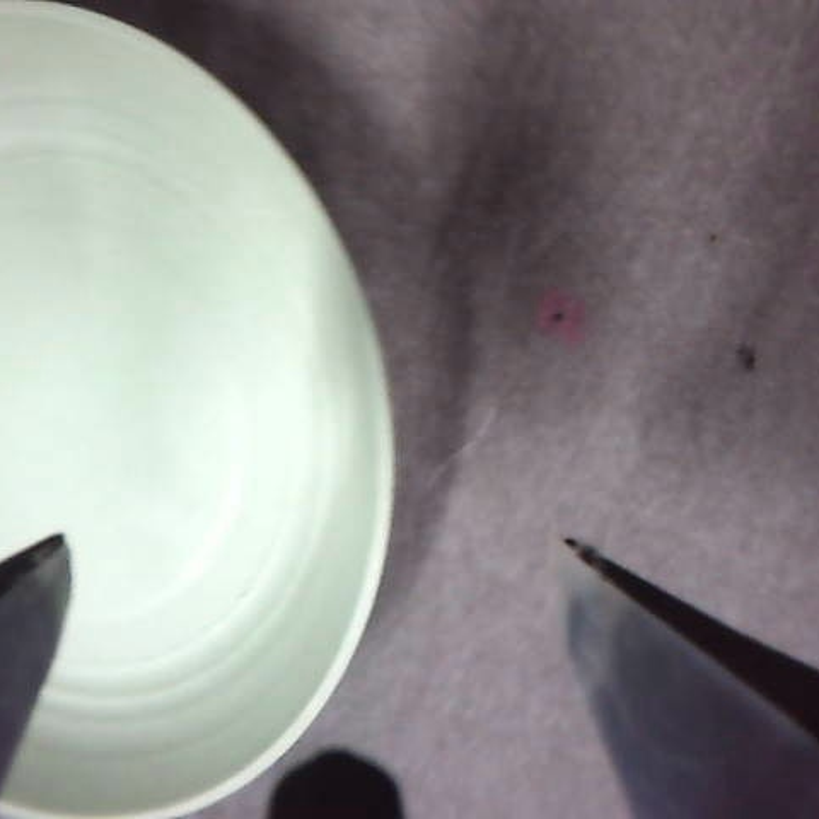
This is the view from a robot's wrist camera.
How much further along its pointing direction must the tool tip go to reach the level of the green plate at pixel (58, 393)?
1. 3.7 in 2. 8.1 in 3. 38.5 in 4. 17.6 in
1

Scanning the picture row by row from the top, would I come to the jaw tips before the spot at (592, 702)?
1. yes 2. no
1

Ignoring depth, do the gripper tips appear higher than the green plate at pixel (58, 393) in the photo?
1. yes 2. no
2

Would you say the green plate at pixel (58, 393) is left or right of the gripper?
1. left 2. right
1

